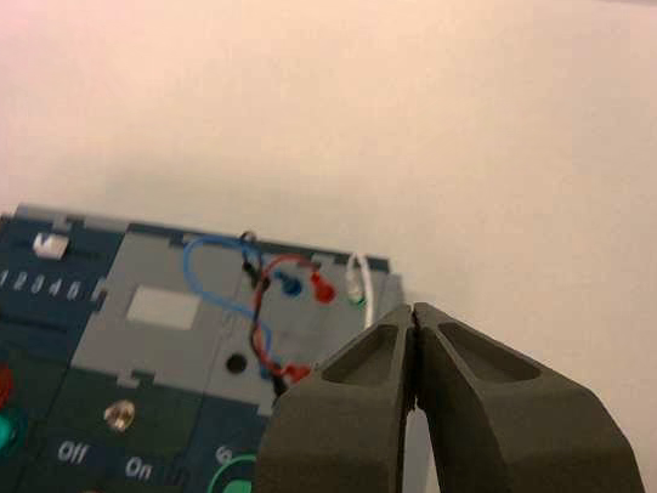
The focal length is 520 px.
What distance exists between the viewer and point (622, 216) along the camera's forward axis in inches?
16.65

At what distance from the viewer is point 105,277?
39.5 centimetres

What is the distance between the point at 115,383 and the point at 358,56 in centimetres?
39.1

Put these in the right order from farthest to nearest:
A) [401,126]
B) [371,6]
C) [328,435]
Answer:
[371,6]
[401,126]
[328,435]

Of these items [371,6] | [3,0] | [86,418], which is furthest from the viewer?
[3,0]

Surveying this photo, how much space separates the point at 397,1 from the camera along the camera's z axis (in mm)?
574

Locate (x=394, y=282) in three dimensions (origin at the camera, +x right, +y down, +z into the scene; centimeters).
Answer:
(4.5, 2.4, 34.8)

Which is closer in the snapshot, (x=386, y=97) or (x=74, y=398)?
(x=74, y=398)

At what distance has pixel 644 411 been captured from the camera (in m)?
0.36

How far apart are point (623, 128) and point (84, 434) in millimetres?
503

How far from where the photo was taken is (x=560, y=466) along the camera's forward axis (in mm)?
67

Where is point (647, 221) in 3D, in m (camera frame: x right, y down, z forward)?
(0.276, -0.021, 0.416)

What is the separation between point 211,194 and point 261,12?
244mm

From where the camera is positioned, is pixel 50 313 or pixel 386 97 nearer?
pixel 50 313

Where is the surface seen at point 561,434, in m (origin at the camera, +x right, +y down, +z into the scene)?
(0.033, 0.026, 0.070)

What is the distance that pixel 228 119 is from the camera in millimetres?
546

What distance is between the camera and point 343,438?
2.91 inches

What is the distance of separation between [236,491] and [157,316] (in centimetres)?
13.5

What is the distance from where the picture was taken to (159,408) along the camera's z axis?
348mm

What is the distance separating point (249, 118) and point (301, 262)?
237mm

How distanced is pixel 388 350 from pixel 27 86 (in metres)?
0.66

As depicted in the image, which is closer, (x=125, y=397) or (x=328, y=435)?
(x=328, y=435)

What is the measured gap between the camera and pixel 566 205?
0.44m
